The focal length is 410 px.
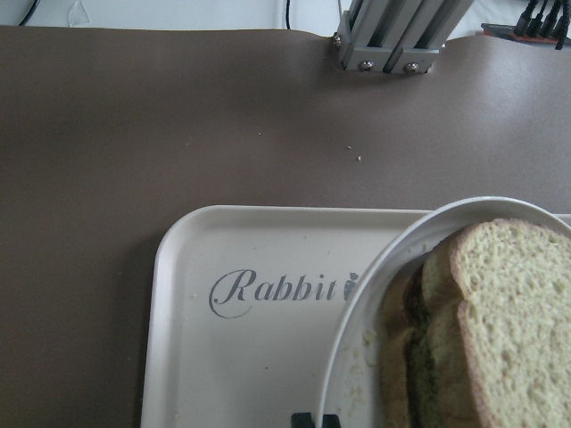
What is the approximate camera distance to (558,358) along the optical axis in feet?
0.49

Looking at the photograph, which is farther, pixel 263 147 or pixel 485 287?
pixel 263 147

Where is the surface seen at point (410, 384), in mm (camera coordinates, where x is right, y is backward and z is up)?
(48, -160, -65)

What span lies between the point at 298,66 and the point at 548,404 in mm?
239

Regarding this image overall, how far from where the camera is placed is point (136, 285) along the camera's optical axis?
0.23 metres

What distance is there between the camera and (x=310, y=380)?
8.99 inches

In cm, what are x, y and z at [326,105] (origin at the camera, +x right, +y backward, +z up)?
(2.7, -28.4, 7.6)

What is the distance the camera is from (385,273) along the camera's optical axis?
185 mm

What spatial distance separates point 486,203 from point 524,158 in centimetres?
12.8

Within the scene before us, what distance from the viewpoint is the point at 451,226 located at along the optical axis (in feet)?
0.64

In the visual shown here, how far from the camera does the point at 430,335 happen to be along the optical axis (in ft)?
0.52

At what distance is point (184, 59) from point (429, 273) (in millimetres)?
213

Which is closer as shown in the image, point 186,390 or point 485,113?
point 186,390

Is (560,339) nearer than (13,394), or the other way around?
(560,339)

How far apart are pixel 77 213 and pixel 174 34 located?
13.9 centimetres

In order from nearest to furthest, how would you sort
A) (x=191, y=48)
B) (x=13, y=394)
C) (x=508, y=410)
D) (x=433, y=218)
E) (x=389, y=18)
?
(x=508, y=410) → (x=433, y=218) → (x=13, y=394) → (x=389, y=18) → (x=191, y=48)

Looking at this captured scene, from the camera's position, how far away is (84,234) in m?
0.24

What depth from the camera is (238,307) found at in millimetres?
235

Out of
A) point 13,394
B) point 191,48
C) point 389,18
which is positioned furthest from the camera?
point 191,48

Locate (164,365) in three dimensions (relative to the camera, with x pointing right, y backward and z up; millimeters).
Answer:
(-64, -217, -78)

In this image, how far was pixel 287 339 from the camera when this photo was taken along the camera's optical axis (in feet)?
0.77

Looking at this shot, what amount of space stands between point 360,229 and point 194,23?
0.948ft

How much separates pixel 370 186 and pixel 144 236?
0.14m
